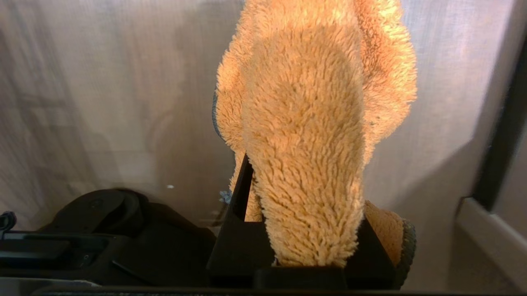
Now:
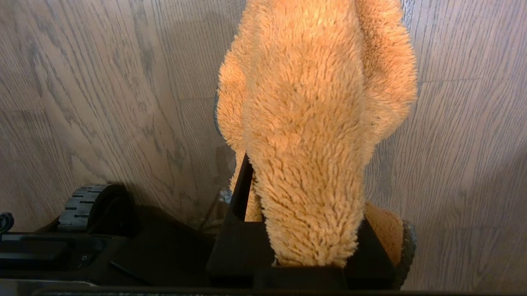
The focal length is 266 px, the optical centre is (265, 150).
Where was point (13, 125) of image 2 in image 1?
out of view
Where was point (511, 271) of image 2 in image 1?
out of view
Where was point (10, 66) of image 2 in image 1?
out of view
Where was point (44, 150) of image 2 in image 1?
out of view
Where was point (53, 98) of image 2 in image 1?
out of view
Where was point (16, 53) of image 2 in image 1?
out of view
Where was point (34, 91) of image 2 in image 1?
out of view
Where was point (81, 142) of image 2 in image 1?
out of view
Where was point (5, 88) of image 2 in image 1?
out of view
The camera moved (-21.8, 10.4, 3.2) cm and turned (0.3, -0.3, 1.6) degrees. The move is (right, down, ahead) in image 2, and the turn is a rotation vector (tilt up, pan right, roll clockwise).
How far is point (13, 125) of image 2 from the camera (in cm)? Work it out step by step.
In image 1: out of view, so can't triangulate
Depth by eye ≈ 49.8 cm
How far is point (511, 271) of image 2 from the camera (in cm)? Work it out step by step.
In image 1: out of view, so can't triangulate
Depth by eye ≈ 62.6 cm
